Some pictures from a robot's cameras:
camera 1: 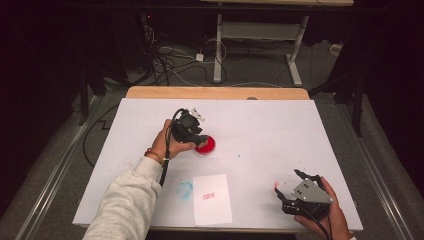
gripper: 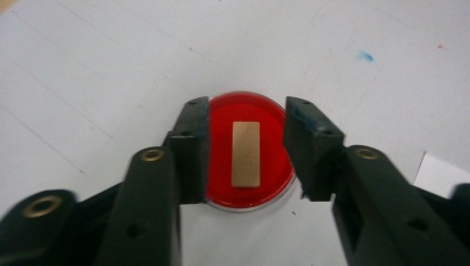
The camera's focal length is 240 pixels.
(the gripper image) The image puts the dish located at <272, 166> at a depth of 15.1 centimetres.
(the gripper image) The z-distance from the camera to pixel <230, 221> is 15.5 centimetres.
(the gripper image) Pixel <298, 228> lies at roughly 15.3 centimetres from the camera.
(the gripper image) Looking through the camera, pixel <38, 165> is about 16.6 centimetres away.
